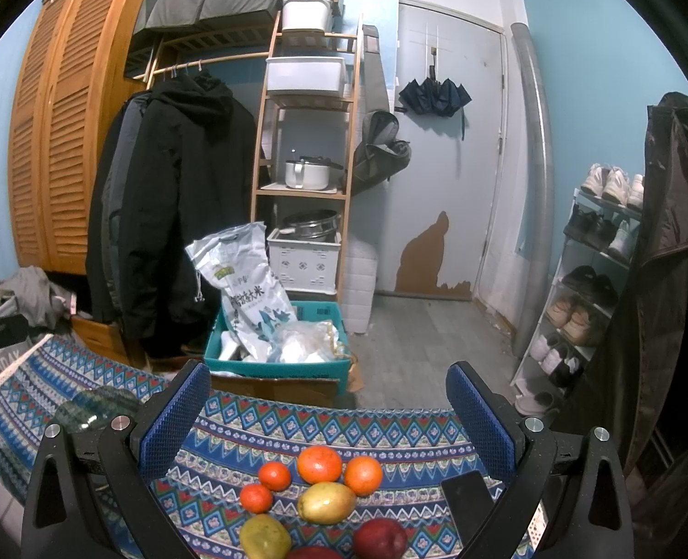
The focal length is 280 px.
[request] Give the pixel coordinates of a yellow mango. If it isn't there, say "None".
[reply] (326, 503)
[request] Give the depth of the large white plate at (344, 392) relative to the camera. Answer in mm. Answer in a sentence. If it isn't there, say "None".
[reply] None
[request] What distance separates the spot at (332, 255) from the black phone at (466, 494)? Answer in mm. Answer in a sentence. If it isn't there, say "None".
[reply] In the real scene, the spot at (332, 255) and the black phone at (466, 494) are separated by 706 mm, point to point.
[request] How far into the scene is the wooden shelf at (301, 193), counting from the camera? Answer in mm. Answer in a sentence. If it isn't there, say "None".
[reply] The depth of the wooden shelf at (301, 193) is 816 mm.
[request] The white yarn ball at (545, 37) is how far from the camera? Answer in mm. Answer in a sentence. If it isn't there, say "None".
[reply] None
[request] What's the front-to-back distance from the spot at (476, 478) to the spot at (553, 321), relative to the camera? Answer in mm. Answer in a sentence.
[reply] Depth-wise, the spot at (553, 321) exceeds the spot at (476, 478) by 520 mm.
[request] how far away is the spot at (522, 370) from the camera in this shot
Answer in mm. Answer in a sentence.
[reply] The spot at (522, 370) is at a depth of 1034 mm.
